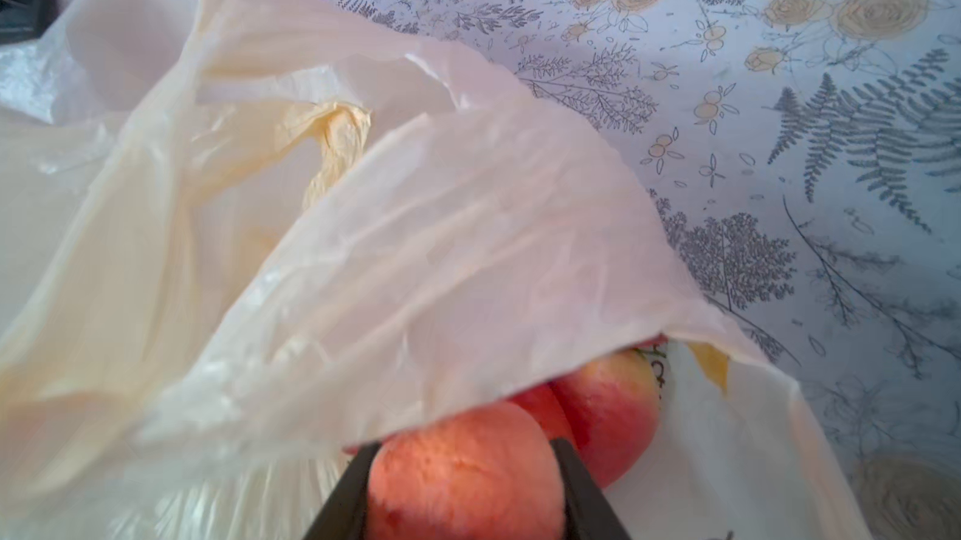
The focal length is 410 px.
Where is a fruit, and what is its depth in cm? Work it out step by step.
Location: (464, 520)
Opposite edges: (368, 503), (564, 503)
Span in the image = 564 − 368 = 196 px
True span ≈ 3.4 cm
Distance = focal length × true span / span in the image = 410 × 3.4 / 196 = 7.1 cm
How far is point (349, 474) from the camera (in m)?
0.08
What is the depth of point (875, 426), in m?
0.16
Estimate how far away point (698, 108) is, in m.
0.26
